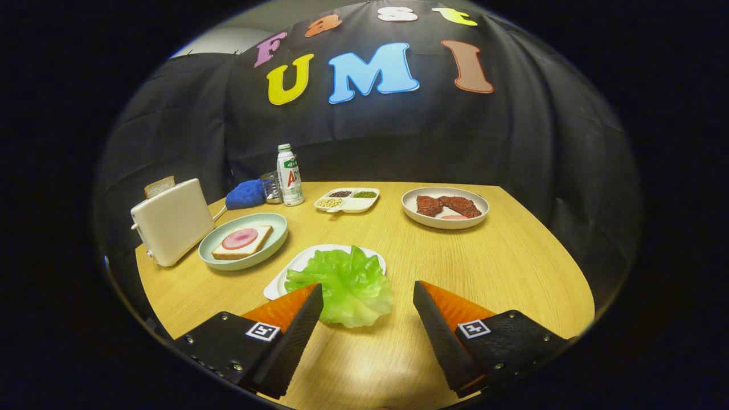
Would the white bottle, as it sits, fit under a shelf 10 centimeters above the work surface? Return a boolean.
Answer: False
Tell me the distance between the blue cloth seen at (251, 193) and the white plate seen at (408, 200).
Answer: Roughly 50.1 centimeters.
